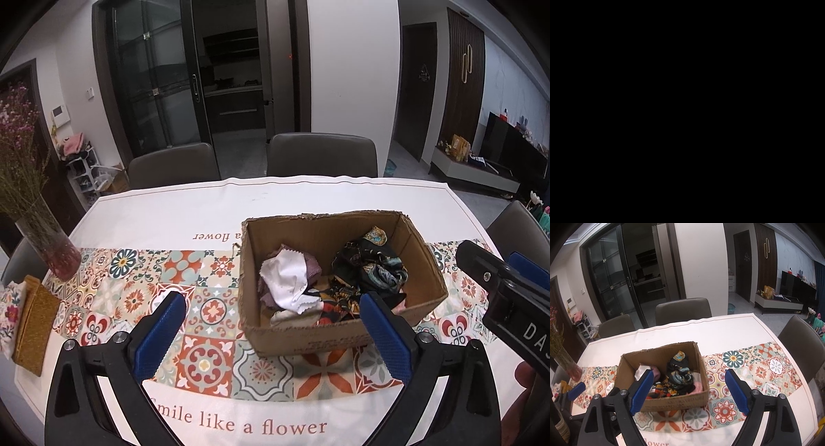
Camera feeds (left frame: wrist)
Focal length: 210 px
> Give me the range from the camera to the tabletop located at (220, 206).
57.1 centimeters.
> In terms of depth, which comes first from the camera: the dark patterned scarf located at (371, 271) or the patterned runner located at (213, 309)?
The dark patterned scarf.
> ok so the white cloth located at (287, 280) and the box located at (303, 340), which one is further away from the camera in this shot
The white cloth.
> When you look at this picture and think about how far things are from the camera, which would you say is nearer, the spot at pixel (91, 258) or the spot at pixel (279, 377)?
The spot at pixel (279, 377).
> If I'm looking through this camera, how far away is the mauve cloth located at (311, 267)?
30.9 centimeters.
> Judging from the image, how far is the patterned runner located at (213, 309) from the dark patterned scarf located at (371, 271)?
27.0 centimeters.
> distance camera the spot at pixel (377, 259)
26.0 centimeters.
